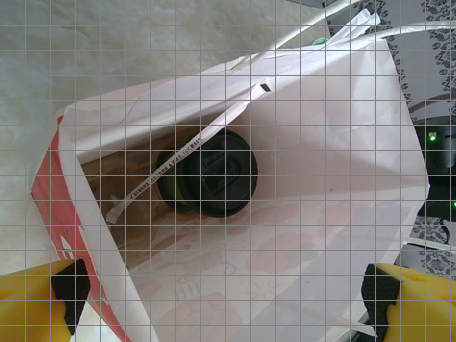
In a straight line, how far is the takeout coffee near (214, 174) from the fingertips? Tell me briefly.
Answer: 17 cm, roughly.
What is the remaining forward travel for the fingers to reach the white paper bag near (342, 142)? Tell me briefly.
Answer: 16 cm in the pointing direction.
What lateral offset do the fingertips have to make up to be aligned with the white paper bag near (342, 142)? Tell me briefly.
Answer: Approximately 10 cm to the right.
